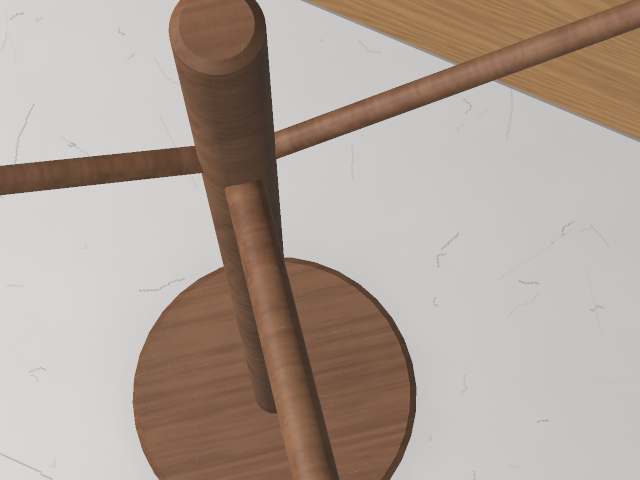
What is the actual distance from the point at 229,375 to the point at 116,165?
1.224ft

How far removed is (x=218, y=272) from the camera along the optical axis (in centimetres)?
72.9

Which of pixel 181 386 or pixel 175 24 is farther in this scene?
pixel 181 386

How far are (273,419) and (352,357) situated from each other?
45mm

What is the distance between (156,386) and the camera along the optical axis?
0.716m

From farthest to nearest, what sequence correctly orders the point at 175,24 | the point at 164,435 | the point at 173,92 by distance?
the point at 173,92 → the point at 164,435 → the point at 175,24

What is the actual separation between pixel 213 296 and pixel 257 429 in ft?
0.207

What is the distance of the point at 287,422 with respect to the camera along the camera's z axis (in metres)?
0.326

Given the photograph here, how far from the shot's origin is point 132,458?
0.722m

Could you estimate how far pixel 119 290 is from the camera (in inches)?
29.16

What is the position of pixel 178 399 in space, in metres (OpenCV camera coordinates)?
(-0.063, 0.070, 0.714)

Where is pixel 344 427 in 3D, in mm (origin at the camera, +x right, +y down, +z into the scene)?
(11, 83, 712)

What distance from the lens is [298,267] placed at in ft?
2.392

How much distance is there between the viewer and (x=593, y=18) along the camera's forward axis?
338mm

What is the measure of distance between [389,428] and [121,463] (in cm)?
12.1

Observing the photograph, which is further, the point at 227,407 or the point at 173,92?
the point at 173,92

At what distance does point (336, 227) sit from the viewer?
748 millimetres

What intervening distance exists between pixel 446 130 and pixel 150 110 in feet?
0.458

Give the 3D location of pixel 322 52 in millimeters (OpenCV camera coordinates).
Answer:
(1, -89, 769)

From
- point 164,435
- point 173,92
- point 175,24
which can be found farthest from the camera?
point 173,92

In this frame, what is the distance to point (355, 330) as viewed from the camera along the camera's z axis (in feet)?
2.369

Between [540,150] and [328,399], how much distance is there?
15.6 cm
